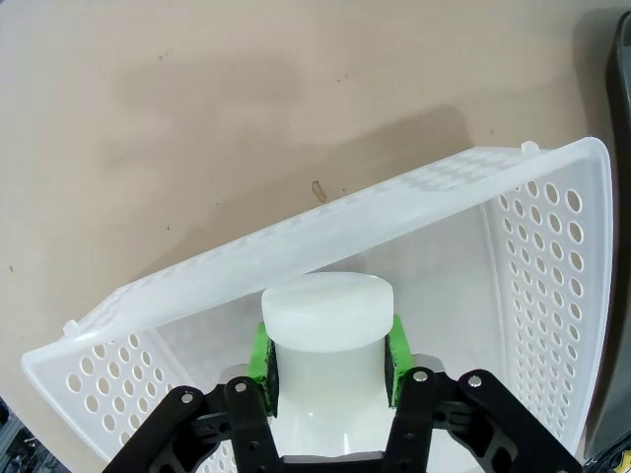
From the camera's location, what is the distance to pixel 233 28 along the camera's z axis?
12.8 cm

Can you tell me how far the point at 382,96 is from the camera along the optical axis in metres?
0.14

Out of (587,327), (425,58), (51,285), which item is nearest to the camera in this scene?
(587,327)

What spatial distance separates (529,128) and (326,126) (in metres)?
0.10

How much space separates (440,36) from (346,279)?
0.11m

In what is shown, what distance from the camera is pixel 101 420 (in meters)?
0.12

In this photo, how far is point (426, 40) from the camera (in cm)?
13.4

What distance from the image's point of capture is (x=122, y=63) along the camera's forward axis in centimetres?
12.9

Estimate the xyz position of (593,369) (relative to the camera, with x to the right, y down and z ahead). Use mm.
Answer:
(115, 53, 109)

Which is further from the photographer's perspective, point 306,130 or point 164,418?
point 306,130

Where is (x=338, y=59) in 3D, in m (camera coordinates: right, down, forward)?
(0.010, -0.076, 0.136)

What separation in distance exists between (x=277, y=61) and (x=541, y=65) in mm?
130

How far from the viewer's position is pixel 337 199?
0.508 ft

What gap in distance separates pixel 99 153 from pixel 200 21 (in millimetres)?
76

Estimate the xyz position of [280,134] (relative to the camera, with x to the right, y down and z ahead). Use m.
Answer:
(-0.015, -0.045, 0.146)

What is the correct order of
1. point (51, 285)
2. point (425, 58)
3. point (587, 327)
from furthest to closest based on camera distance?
point (51, 285) → point (425, 58) → point (587, 327)

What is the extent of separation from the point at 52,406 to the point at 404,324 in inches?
6.74

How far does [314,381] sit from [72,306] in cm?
14.5

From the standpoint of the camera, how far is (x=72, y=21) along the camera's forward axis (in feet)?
0.39

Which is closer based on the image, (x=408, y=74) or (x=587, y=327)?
(x=587, y=327)

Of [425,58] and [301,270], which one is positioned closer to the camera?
[301,270]

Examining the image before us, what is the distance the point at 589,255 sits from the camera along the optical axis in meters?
0.10

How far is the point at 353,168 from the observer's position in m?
0.15
